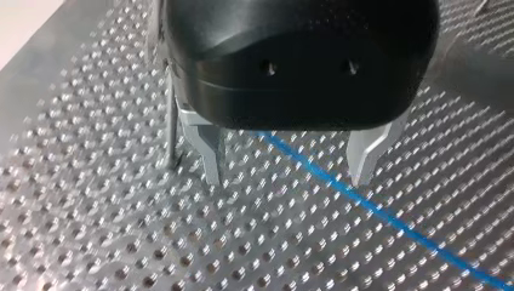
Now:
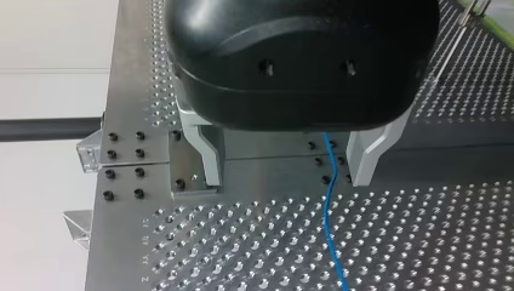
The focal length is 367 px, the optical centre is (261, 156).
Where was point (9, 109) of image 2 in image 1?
out of view
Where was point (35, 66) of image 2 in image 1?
out of view
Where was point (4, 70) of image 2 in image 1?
out of view
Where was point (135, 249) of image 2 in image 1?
[96, 16]
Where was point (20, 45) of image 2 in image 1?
out of view
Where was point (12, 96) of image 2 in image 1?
out of view
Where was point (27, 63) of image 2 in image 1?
out of view
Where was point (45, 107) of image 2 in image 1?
out of view
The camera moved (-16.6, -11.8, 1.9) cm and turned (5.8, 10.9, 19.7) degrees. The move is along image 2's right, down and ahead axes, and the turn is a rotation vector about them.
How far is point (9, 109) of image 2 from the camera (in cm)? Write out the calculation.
Match in image 1: out of view, so can't triangulate
Depth by eye ≈ 140.3 cm
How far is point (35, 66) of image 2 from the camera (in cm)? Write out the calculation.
Match in image 1: out of view, so can't triangulate
Depth by eye ≈ 151.1 cm
